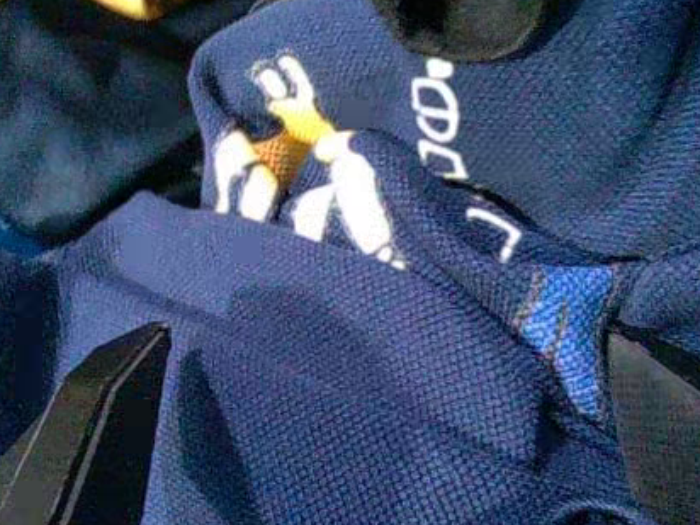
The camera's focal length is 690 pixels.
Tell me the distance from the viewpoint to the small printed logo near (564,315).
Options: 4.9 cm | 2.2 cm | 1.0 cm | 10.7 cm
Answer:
10.7 cm
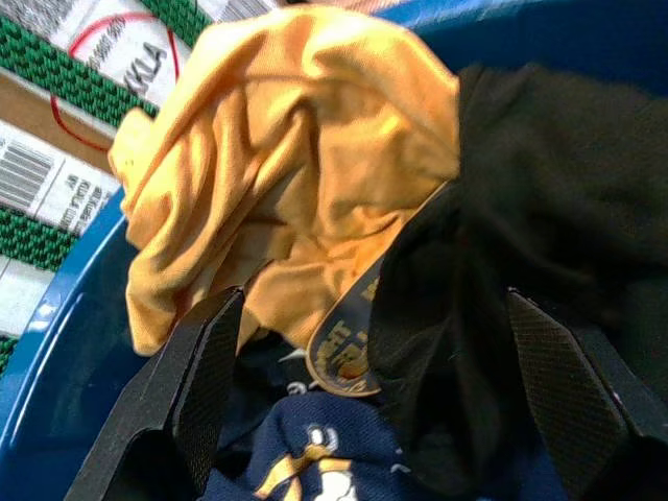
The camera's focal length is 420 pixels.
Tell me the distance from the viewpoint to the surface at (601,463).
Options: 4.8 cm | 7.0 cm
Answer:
7.0 cm
